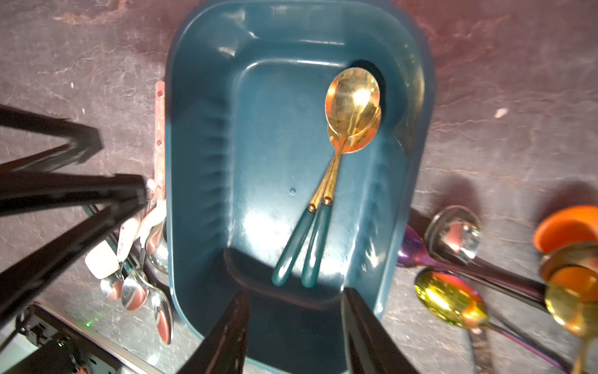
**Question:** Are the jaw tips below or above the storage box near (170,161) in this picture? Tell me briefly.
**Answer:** The jaw tips appear below the storage box near (170,161) in the picture.

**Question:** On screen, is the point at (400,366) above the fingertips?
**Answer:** No.

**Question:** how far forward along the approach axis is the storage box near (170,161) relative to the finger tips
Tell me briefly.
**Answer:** 0.092 m in the pointing direction.

